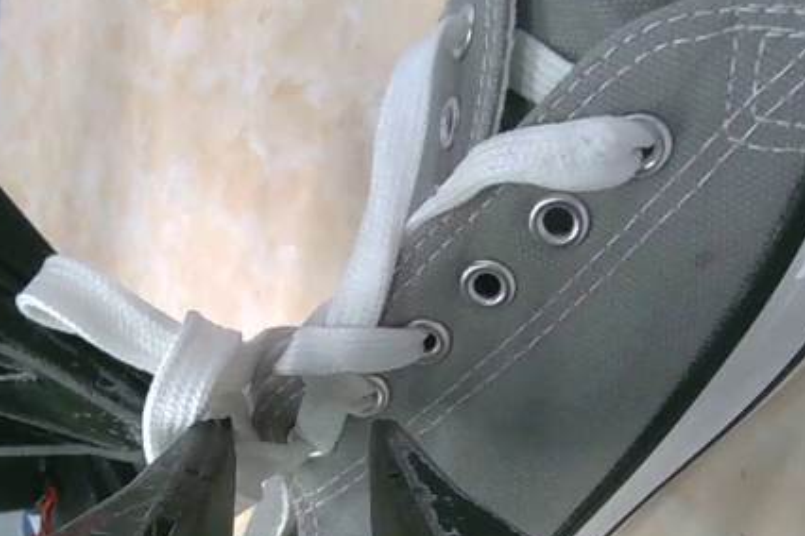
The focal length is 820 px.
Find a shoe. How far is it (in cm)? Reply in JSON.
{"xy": [686, 95], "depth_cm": 11.4}
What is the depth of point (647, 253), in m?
0.125
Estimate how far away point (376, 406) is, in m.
0.156
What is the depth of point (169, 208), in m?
0.364
